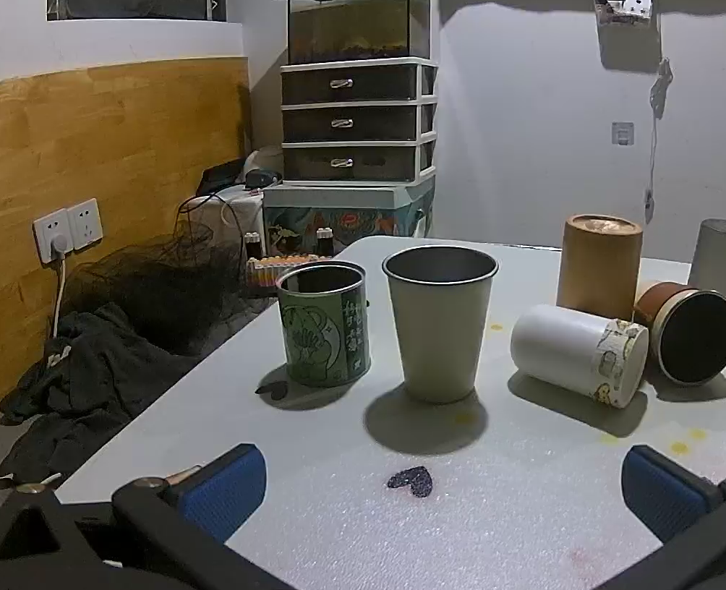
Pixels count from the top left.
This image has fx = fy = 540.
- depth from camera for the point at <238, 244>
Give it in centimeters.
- 109.7cm
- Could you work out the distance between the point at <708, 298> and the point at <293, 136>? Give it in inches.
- 39.5in
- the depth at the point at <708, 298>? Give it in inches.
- 14.2in
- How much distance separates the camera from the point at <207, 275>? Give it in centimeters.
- 98.9cm
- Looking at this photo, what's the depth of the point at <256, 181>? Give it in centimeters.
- 125.5cm
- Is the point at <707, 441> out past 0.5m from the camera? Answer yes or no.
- no
